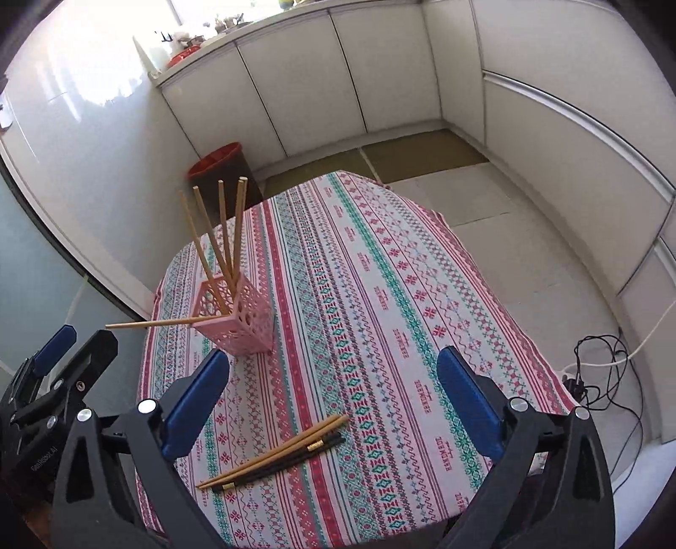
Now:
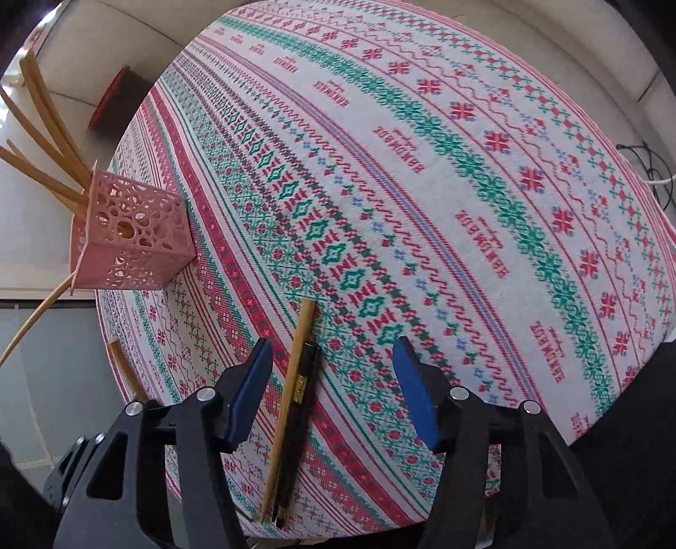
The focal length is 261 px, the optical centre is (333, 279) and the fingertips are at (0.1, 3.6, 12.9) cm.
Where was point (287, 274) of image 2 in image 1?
[326, 383]
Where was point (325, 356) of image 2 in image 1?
[334, 444]
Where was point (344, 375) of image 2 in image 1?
[341, 456]
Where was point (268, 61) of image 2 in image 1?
[354, 251]
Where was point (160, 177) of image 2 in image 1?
[257, 284]
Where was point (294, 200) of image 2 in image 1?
[343, 350]
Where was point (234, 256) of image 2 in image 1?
[299, 363]
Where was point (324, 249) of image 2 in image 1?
[349, 378]
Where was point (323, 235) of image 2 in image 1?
[351, 372]
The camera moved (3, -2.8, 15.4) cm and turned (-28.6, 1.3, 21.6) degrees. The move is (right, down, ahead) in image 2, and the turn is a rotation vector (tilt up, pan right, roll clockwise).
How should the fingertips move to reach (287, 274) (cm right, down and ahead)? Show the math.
In image 1: (326, 383)
Lens distortion: too large to triangulate
Depth by eye ≈ 15.3 cm
Right of the camera = (x - centre x) * depth / focal length = (287 - 333) * 15.3 / 261 = -2.7 cm
Down from the camera = (y - centre y) * depth / focal length = (274 - 279) * 15.3 / 261 = -0.3 cm
From the fingertips = (right, down, depth) - fingertips = (-2.7, -0.3, 15.3) - (0.1, 3.6, 12.9) = (-2.8, -3.9, 2.4) cm
Between the fingers? no
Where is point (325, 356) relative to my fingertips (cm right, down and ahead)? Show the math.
In image 1: (334, 444)
Lens distortion: too large to triangulate
Depth by eye ≈ 14.2 cm
Right of the camera = (x - centre x) * depth / focal length = (325 - 333) * 14.2 / 261 = -0.4 cm
Down from the camera = (y - centre y) * depth / focal length = (356 - 279) * 14.2 / 261 = 4.2 cm
From the fingertips = (right, down, depth) - fingertips = (-0.4, 4.2, 14.2) - (0.1, 3.6, 12.9) = (-0.5, 0.6, 1.3) cm
Between the fingers? maybe
